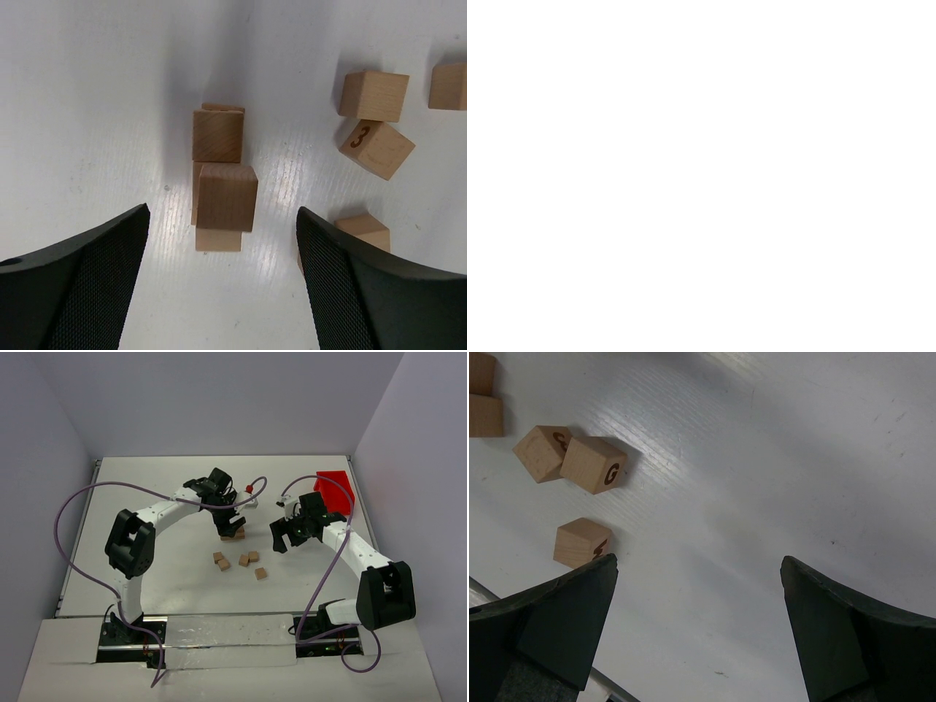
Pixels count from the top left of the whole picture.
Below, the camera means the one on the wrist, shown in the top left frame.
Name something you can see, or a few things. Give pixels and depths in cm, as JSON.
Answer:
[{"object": "top block", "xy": [227, 197], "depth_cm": 14.7}, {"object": "tower", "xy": [223, 182], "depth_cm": 14.5}]

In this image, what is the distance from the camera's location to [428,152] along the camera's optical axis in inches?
8.70

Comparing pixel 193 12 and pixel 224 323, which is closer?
pixel 193 12

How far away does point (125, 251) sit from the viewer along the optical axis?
0.385ft

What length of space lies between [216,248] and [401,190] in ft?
0.512

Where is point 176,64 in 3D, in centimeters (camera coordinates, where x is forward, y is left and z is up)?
(19.7, 3.8, 7.8)

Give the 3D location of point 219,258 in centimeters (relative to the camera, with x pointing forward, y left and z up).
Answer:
(23.9, 1.1, -6.8)

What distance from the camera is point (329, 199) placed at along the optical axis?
228mm

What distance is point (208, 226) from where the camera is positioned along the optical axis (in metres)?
0.151

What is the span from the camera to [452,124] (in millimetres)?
216

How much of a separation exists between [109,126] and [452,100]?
0.781 feet

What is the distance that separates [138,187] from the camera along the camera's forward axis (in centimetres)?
22.0

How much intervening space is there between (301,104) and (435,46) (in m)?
0.102

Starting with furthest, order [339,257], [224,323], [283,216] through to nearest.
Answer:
[224,323] → [283,216] → [339,257]

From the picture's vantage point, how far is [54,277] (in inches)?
2.84

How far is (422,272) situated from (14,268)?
9.7cm

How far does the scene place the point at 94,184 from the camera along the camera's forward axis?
0.218 meters

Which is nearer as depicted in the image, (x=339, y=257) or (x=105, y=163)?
(x=339, y=257)
